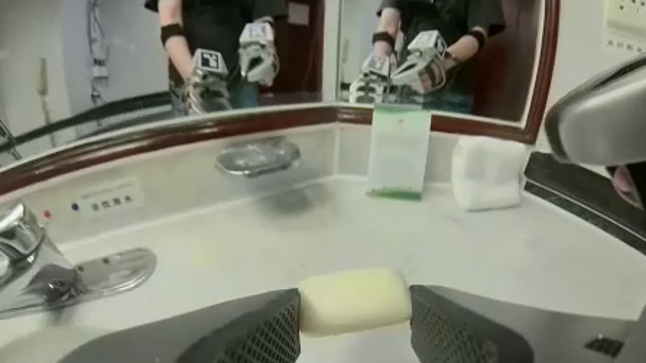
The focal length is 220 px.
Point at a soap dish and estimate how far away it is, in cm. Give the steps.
Position in the image: (256, 156)
Endpoints: (218, 163), (299, 151)
Span in pixels = √((299 - 218)² + (163 - 151)²) = 82 px
Actual span ≈ 10.7 cm
Distance from the camera = focal length · actual span / span in pixels = 220 · 10.7 / 82 = 28.7 cm
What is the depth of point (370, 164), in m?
0.347
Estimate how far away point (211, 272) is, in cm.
20.0
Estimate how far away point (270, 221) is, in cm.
28.5
